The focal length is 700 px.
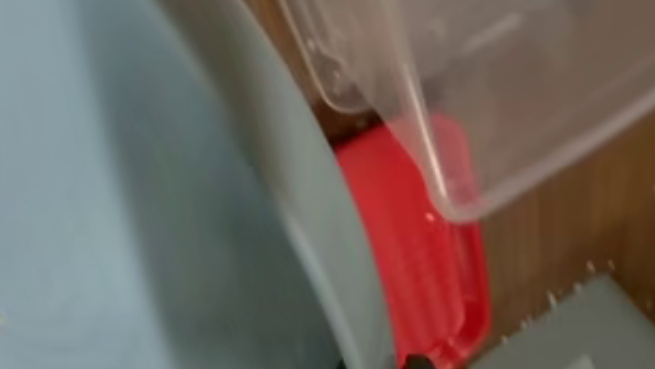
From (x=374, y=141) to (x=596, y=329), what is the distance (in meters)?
0.360

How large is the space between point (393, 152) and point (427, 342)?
218 mm

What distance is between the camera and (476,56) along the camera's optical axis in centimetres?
32.9

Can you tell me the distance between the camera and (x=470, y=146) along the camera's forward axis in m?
0.275

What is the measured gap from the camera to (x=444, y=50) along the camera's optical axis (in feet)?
1.086

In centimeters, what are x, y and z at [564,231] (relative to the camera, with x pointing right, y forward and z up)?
(19.1, 54.7, -3.8)

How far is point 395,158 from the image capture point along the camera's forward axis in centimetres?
37.8

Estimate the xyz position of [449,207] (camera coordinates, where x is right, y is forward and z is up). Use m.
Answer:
(0.044, 0.248, -0.008)

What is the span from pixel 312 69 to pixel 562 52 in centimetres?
11.4

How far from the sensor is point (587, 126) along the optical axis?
0.264m

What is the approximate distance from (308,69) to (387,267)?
0.175m

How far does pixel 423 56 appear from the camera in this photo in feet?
1.078

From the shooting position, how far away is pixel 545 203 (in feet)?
1.641

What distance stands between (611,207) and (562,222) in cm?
6.0

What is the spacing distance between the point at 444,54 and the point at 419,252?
16.1 cm

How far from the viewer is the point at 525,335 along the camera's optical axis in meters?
0.620

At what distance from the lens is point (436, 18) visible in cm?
32.2

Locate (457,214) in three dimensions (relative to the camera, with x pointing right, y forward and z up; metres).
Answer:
(0.048, 0.252, -0.011)
